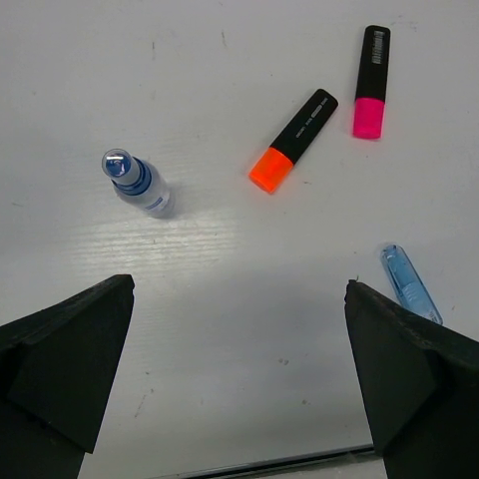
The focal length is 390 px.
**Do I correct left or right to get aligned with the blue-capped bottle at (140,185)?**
left

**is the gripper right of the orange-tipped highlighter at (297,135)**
no

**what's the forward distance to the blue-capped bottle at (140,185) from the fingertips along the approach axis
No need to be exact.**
10 cm

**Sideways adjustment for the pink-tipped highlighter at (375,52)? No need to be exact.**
right 12 cm

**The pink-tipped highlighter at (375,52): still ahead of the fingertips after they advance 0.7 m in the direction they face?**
no

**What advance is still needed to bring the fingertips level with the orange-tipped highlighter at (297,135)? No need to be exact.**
21 cm

